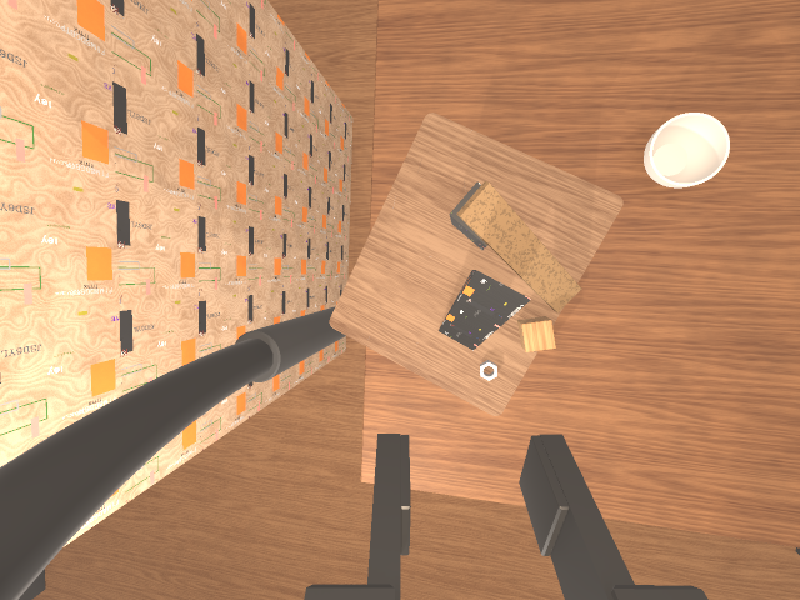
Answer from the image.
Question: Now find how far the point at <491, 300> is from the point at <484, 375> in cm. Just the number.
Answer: 18.6

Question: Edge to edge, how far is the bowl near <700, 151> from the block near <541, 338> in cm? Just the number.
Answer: 22.4

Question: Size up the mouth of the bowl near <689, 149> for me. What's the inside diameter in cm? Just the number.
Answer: 8.3

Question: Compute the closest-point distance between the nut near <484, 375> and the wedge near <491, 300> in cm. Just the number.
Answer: 2.4

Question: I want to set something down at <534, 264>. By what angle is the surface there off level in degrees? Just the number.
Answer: 36

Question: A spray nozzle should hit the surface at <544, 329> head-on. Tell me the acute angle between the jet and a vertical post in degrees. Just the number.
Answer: 0

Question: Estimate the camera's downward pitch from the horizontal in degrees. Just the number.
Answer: 79

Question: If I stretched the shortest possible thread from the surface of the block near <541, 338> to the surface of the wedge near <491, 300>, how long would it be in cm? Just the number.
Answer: 3.4

